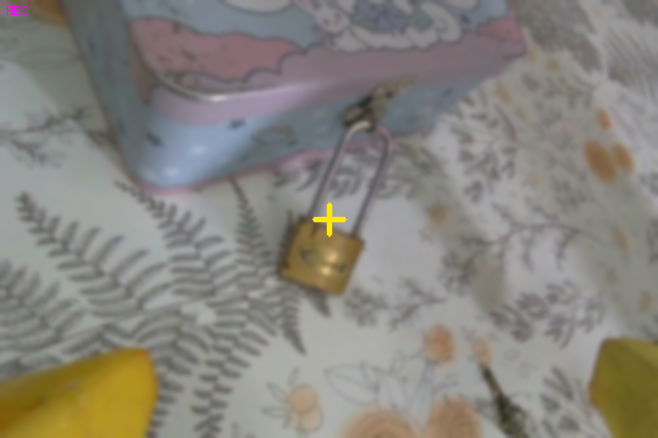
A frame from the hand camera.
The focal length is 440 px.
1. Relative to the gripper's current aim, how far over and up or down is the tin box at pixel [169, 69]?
5.1 centimetres left / 5.5 centimetres up
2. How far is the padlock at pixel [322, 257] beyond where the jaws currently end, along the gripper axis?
8.0 centimetres
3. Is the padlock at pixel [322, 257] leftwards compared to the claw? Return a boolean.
True
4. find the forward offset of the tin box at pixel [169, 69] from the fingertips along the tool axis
4.4 centimetres
